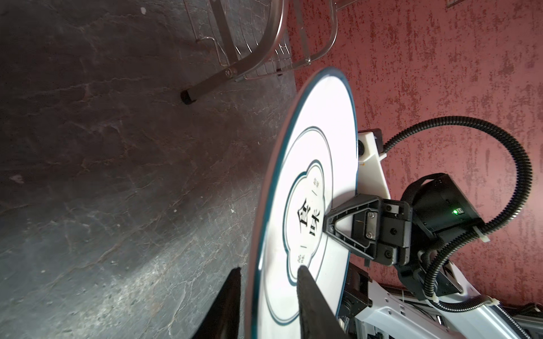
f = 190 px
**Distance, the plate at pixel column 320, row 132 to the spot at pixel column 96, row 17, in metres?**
About 0.214 metres, straight-line.

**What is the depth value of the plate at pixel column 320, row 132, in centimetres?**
Its depth is about 14.6 centimetres.

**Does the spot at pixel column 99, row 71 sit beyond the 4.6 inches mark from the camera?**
yes

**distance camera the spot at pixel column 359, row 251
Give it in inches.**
Somewhere near 7.8 inches.

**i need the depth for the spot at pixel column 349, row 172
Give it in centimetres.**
I'd say 21.3 centimetres.

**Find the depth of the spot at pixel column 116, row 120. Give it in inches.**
Somewhere near 6.7 inches.

